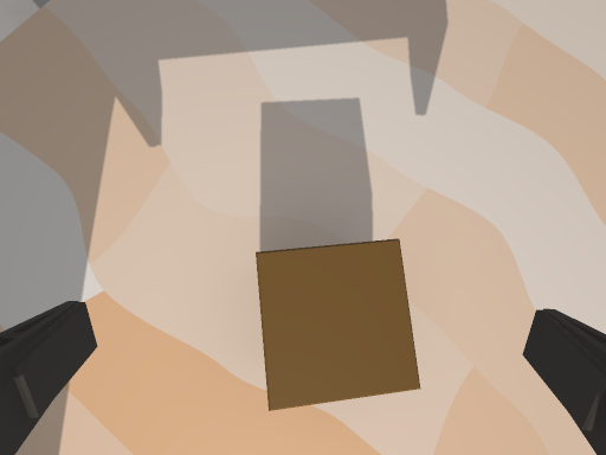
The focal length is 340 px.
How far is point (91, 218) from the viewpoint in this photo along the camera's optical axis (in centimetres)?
13.1

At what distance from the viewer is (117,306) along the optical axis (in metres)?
0.127

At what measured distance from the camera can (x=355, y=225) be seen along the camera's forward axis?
14.1 cm

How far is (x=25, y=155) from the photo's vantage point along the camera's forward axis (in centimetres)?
13.2

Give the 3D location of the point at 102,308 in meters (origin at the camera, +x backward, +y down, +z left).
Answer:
(-0.127, 0.030, 0.074)

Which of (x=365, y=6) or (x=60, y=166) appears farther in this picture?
(x=365, y=6)

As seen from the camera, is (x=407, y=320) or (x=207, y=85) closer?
(x=407, y=320)

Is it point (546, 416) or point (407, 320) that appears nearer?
point (407, 320)

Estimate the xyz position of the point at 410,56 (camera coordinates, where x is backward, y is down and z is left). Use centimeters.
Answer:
(-15.5, -7.7, -4.8)

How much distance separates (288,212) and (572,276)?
0.125m

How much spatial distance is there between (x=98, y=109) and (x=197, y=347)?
0.102 meters

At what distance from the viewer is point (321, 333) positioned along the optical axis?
9.2 cm

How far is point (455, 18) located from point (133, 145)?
0.155m

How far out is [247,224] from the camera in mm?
136

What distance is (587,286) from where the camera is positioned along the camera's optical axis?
147mm

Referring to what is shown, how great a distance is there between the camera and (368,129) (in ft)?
0.484

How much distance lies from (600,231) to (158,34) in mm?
210

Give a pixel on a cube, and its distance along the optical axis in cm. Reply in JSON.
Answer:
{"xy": [335, 324], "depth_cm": 9.3}
